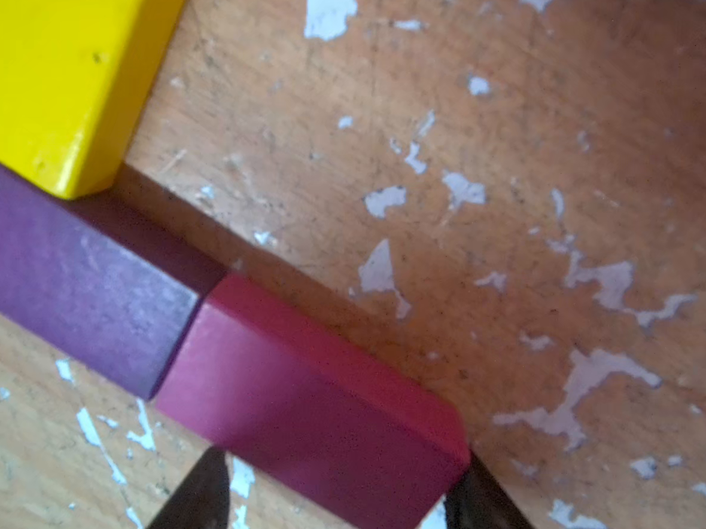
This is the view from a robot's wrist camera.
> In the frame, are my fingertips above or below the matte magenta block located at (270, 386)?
Below
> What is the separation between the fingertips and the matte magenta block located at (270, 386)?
Approx. 3.1 cm
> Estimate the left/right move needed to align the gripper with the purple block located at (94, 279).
Left 4.8 cm
